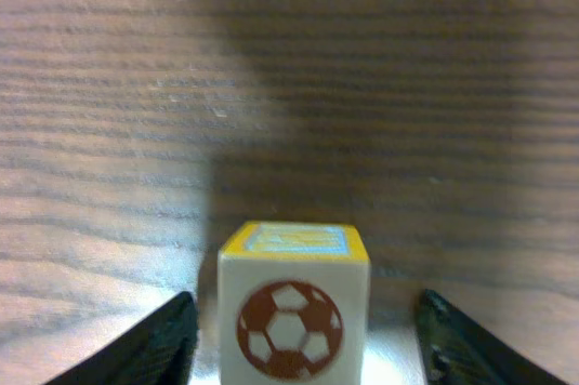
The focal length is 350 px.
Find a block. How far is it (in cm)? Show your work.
Location: (293, 265)
Edges: (219, 305), (367, 305)
Span in pixels = 367 - 219 = 148 px
Actual span: about 2.9 cm
Distance from the camera = focal length * actual span / span in pixels = 350 * 2.9 / 148 = 6.9 cm
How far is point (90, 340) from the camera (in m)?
0.106
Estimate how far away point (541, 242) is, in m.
0.094
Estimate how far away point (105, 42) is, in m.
0.094
